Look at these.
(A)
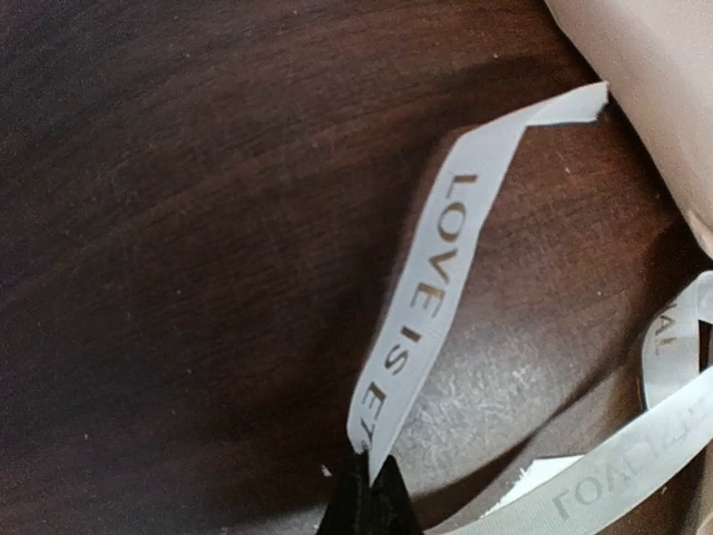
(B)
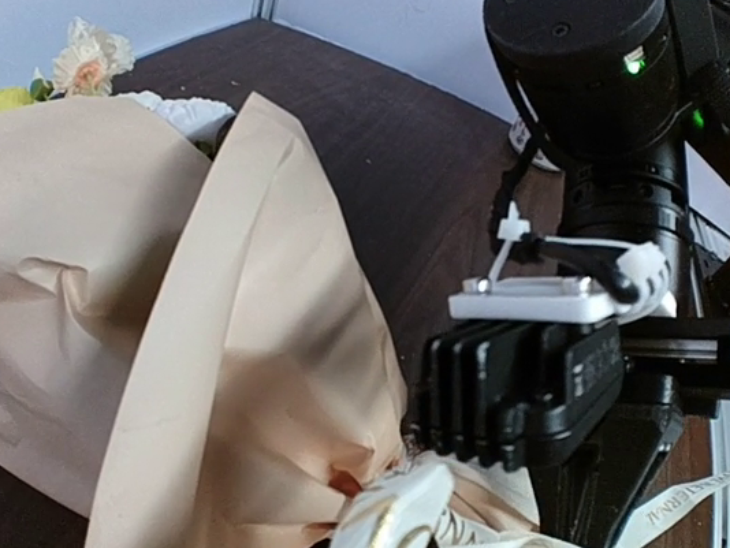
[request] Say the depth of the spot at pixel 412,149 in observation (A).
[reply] Looks like 96 millimeters.
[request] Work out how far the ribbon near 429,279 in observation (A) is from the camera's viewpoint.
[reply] Estimated at 90 millimeters.
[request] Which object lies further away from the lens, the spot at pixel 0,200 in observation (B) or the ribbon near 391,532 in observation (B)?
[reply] The spot at pixel 0,200 in observation (B) is more distant.
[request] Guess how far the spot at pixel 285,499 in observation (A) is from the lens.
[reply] The spot at pixel 285,499 in observation (A) sits about 95 millimeters away.
